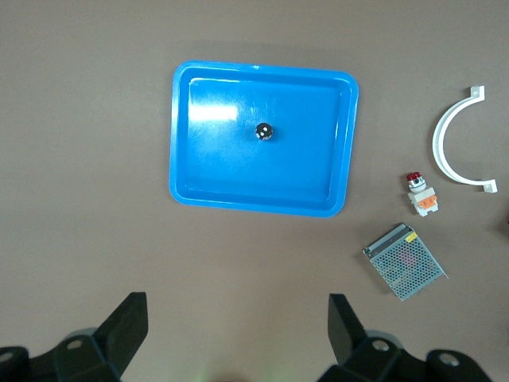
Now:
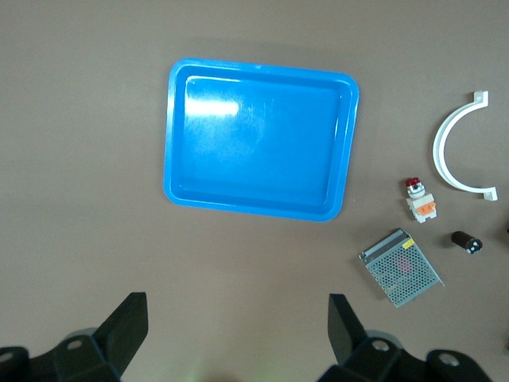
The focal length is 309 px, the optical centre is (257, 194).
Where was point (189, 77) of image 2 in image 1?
[192, 79]
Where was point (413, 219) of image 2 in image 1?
[415, 213]
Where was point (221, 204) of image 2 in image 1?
[226, 203]
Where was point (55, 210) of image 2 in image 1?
[62, 213]
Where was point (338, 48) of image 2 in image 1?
[337, 47]
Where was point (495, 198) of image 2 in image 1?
[494, 190]
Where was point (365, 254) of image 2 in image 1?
[369, 249]
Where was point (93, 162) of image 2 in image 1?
[99, 165]
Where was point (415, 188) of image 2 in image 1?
[416, 182]
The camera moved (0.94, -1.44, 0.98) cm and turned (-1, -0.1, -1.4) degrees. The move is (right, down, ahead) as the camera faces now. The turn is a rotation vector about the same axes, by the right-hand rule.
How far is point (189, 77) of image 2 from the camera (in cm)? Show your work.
Same point in image 1: (192, 79)
Lens distortion: small
Without the rotation = (192, 79) rotated by (1, 0.1, 1.4) degrees = (195, 71)
Disparity in x = 195 − 189 = 6 px, too small to triangulate
Depth by eye ≈ 55.6 cm
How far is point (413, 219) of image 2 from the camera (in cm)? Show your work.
Same point in image 1: (415, 213)
Lens distortion: small
Without the rotation = (415, 213) rotated by (1, 0.1, 1.4) degrees = (415, 211)
Disparity in y = 211 − 219 = -8 px, too small to triangulate
Depth by eye ≈ 59.5 cm
